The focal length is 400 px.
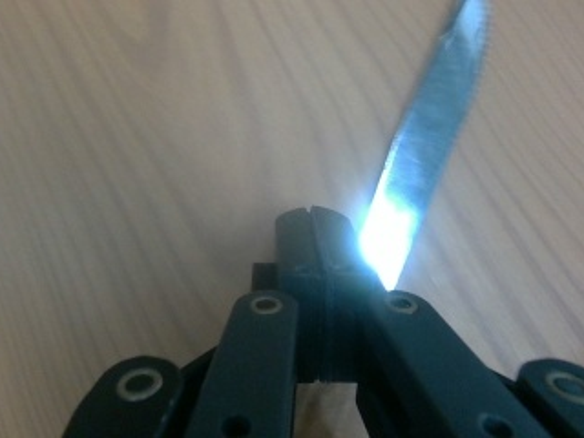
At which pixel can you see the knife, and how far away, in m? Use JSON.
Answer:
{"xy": [429, 148], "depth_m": 0.117}

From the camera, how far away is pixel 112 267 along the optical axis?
11.2cm

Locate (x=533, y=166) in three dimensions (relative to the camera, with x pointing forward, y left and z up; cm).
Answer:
(11.6, -6.9, 1.5)

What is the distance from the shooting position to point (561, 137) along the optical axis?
0.117m

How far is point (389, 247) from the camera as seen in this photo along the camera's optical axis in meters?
0.113

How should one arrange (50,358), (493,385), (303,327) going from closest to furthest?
(493,385) → (303,327) → (50,358)

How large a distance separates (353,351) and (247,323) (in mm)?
24

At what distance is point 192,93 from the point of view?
0.120 m

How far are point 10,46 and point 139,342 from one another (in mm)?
103

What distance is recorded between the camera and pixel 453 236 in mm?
113

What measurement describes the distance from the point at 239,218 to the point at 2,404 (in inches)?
3.33

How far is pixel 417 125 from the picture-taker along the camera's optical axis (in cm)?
11.8

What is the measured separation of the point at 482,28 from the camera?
122 millimetres

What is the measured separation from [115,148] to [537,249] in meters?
0.125

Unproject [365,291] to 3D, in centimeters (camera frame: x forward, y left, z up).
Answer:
(7.6, -1.4, -1.4)

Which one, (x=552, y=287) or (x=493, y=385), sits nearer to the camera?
(x=493, y=385)

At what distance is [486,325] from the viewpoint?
0.361 feet

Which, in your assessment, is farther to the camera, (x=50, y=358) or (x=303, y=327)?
(x=50, y=358)
